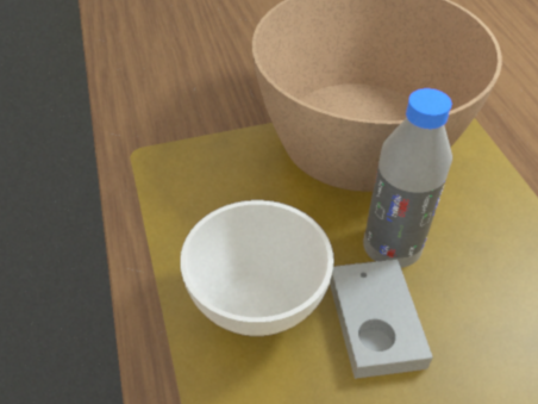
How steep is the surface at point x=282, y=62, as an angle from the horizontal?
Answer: roughly 73°
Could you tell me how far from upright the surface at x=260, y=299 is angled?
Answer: roughly 90°
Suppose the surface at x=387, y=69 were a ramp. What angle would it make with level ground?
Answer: roughly 70°
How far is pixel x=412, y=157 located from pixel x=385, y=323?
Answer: roughly 13.6 cm
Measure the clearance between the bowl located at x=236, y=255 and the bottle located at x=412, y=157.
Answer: roughly 5.5 cm
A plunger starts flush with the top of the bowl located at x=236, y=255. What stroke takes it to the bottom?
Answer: roughly 6.0 cm
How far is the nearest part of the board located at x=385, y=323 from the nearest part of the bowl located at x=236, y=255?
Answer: roughly 2.0 cm
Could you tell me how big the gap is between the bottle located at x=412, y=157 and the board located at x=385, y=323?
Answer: roughly 0.4 cm
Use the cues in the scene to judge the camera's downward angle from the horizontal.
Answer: roughly 47°
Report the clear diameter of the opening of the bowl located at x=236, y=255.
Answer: roughly 11.2 cm
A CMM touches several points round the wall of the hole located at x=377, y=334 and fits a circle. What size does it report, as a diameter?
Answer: roughly 3.0 cm
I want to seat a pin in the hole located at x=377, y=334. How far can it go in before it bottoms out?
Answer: roughly 1.6 cm
